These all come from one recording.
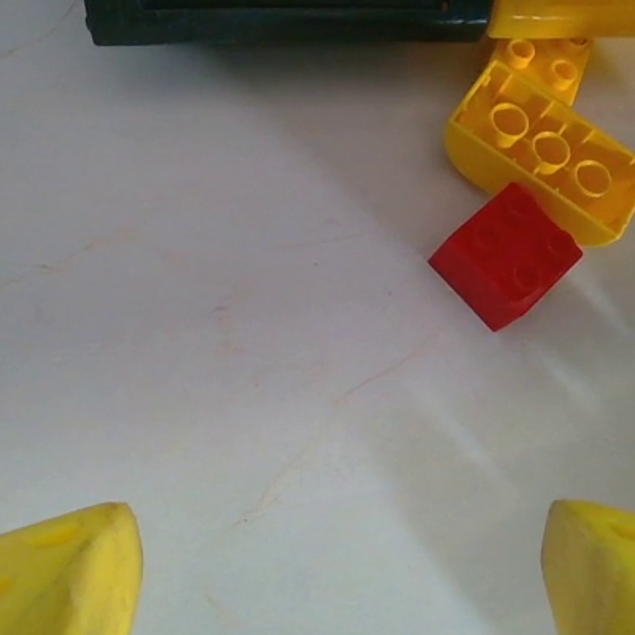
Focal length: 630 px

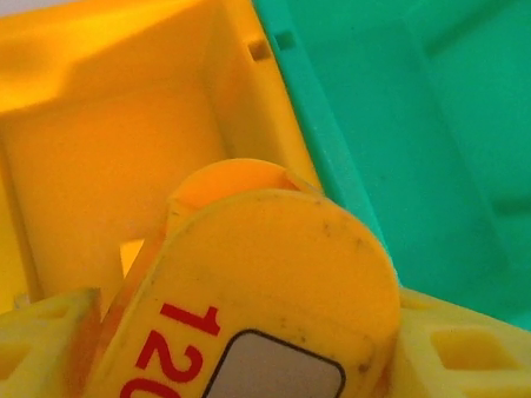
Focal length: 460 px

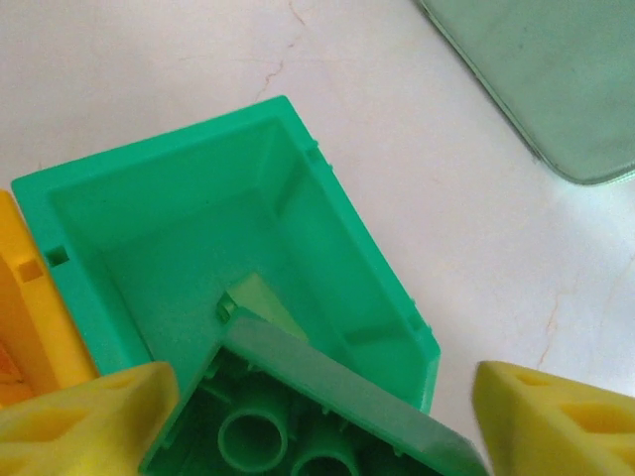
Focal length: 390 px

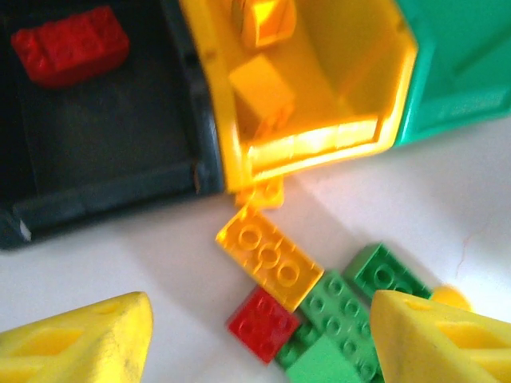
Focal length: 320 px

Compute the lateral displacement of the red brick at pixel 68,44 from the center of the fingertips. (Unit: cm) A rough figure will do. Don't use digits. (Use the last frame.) Twelve centimetres to the left.
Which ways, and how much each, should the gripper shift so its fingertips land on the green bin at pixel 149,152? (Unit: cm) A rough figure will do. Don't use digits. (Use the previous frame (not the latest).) Seven centimetres to the left, three centimetres up, nine centimetres forward.
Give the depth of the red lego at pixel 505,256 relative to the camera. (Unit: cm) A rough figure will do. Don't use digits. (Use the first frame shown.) Eighteen centimetres.
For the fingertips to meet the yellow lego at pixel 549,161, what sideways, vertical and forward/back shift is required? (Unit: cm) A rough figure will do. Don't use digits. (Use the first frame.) Seven centimetres to the right, three centimetres up, thirteen centimetres forward.
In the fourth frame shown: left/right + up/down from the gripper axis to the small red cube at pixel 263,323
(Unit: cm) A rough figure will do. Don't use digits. Zero centimetres to the right, eight centimetres down.
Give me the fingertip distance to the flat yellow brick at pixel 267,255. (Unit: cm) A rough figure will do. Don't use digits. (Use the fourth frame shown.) Ten centimetres.
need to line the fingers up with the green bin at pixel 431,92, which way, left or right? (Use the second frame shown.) Right.
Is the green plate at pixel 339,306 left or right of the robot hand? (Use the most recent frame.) Right.
